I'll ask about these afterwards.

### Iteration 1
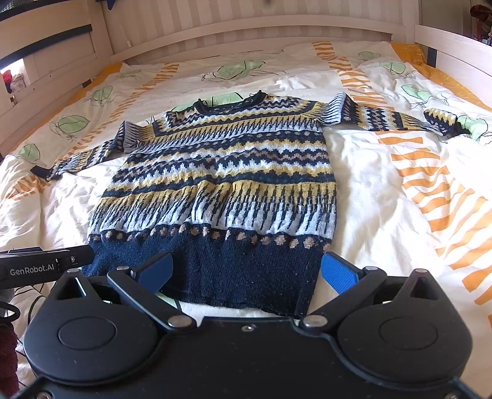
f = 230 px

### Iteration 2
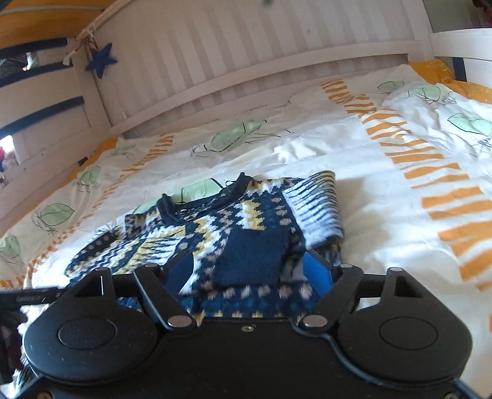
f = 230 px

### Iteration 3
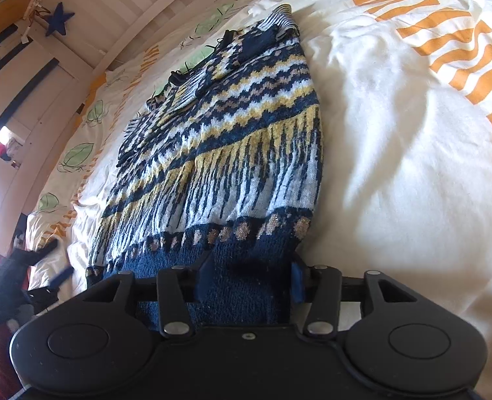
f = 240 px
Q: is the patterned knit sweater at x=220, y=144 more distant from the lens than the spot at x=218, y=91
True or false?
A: false
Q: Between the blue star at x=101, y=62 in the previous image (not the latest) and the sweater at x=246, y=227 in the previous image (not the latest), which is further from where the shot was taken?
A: the blue star
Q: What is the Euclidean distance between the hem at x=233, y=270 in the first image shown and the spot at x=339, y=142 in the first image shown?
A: around 28.2 cm
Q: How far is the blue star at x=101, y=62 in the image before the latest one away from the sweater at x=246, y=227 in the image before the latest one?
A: around 145.8 cm
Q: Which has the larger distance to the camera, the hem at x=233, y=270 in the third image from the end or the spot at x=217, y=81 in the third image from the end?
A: the spot at x=217, y=81 in the third image from the end
